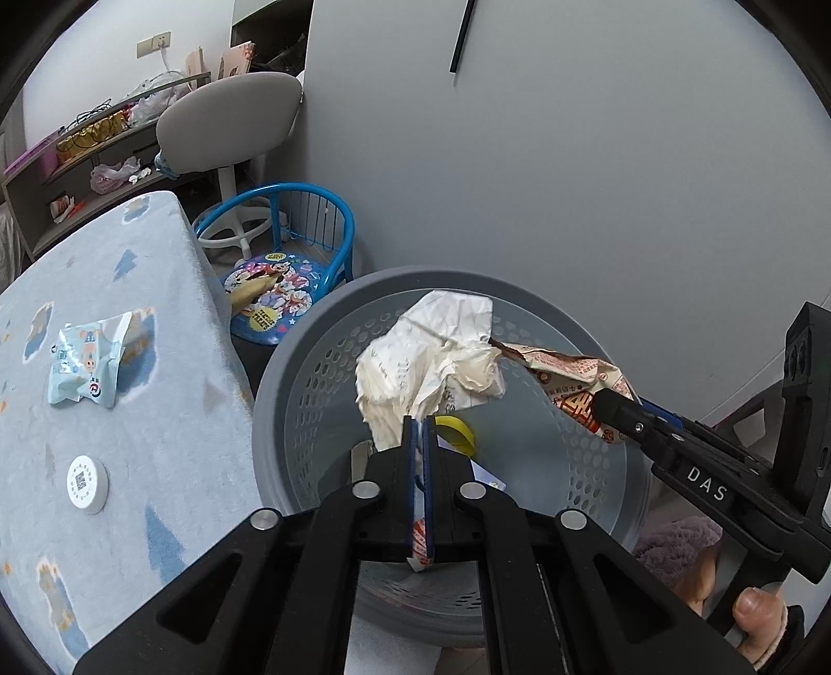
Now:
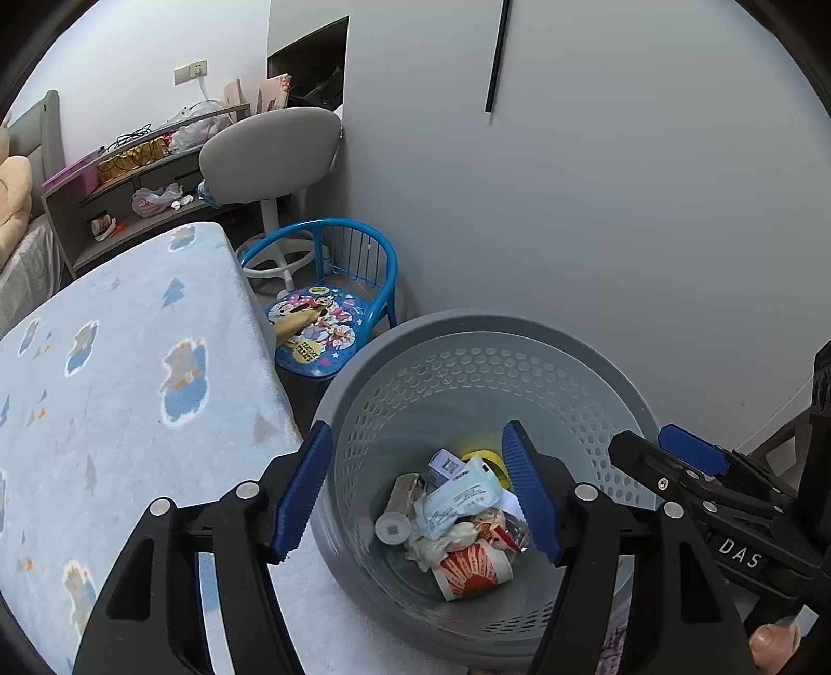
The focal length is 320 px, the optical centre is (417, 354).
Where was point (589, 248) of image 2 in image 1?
[553, 209]
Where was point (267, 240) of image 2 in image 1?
[223, 208]
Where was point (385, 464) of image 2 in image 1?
[343, 431]
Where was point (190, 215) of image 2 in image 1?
[147, 188]
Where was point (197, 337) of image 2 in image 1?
[147, 306]
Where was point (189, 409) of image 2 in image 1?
[139, 382]
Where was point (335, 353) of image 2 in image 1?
[292, 320]
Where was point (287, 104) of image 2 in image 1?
[248, 71]
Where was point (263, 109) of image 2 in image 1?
[223, 77]
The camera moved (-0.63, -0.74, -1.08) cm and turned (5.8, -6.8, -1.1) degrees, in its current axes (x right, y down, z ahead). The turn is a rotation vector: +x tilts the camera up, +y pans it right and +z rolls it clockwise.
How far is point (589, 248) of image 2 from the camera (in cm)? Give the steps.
Same point in image 1: (553, 209)
Lens distortion: too large to triangulate
Estimated depth ~ 32.2 cm
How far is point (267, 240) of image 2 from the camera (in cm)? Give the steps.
Same point in image 1: (223, 208)
Lens distortion: too large to triangulate
Estimated depth ~ 62.2 cm
